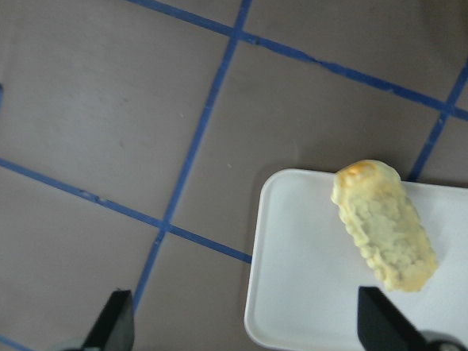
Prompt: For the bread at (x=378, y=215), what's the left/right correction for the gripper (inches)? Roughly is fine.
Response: 6 right

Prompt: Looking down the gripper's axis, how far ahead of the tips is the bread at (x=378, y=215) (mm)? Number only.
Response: 203

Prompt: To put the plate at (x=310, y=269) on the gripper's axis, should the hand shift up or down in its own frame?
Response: down

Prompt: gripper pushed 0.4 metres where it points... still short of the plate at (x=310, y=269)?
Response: no

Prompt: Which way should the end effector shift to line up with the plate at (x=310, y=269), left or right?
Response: right

